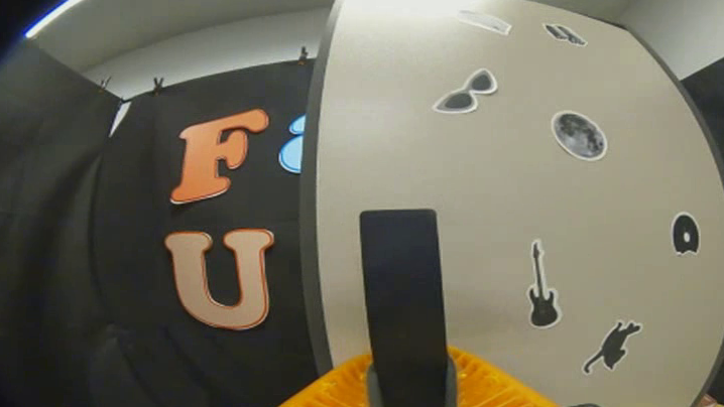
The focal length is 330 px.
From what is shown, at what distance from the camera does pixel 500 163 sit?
0.18 meters

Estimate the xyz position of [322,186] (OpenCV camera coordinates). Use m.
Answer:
(-0.023, -0.011, 0.181)

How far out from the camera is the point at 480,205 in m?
0.17

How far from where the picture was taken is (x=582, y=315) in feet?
0.49

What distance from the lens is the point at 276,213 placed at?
2.536 ft

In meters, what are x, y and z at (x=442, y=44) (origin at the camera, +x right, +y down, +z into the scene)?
(0.058, -0.146, 0.225)

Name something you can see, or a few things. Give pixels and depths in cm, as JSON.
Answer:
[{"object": "black vertical handle", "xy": [399, 318], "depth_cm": 12.1}]

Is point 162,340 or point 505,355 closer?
point 505,355

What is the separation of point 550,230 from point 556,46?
0.21m

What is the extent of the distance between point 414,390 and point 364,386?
1.02 inches

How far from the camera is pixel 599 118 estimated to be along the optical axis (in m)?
0.20

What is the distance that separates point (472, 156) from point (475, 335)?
0.392 ft

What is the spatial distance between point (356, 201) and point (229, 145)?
0.73m

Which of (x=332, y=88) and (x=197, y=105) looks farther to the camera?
(x=197, y=105)

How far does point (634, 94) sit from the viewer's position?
20.6 cm

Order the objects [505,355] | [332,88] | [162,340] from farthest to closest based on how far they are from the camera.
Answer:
[162,340], [332,88], [505,355]

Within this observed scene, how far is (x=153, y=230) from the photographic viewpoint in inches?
29.21

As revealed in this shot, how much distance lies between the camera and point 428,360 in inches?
4.52
